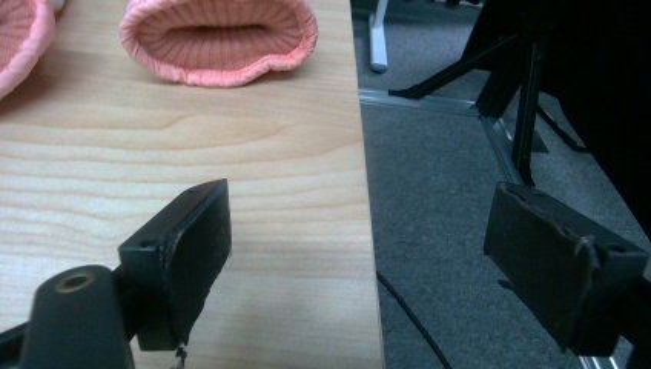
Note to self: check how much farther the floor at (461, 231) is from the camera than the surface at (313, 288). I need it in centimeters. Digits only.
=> 79.0
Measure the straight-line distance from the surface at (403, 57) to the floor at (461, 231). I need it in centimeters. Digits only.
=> 90.7
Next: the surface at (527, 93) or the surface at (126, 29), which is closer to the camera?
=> surface at (126, 29)
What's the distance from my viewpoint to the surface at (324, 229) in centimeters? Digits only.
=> 13.7
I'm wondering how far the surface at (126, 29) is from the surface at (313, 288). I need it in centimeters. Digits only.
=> 14.7
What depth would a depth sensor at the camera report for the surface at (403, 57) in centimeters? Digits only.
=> 149.2
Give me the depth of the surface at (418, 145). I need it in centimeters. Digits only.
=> 111.6
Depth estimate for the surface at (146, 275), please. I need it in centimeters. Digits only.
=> 6.3
